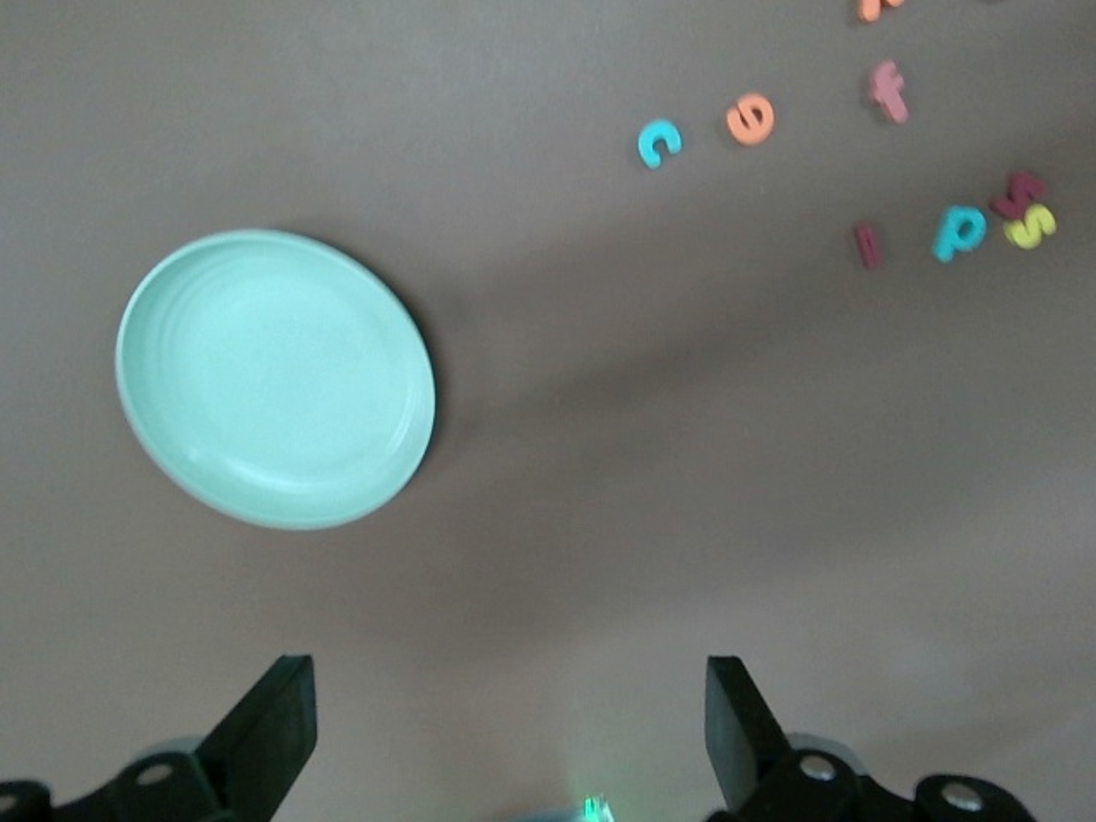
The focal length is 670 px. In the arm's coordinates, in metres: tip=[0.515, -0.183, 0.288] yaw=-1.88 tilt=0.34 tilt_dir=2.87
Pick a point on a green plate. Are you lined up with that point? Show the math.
Green plate: pixel (276, 377)
Where the gripper would land: (529, 328)
Gap right in the picture ≈ -0.165 m
Gap up in the picture ≈ -0.026 m
Picture right, in the arm's axes = (cos(yaw), sin(yaw)) = (cos(-1.88), sin(-1.88)) = (-0.304, -0.953)
Picture up, in the arm's axes = (-sin(yaw), cos(yaw)) = (0.953, -0.304)
Move = gap right · picture right + gap up · picture up = -0.165 · (-0.304, -0.953) + (-0.026) · (0.953, -0.304) = (0.025, 0.165) m
Target = tip + move = (0.515, -0.183) + (0.025, 0.165) = (0.540, -0.018) m
Distance to move = √(0.025² + 0.165²) = 0.167 m
Lined up (within 0.02 m)? 0.167 ≥ 0.02, so no
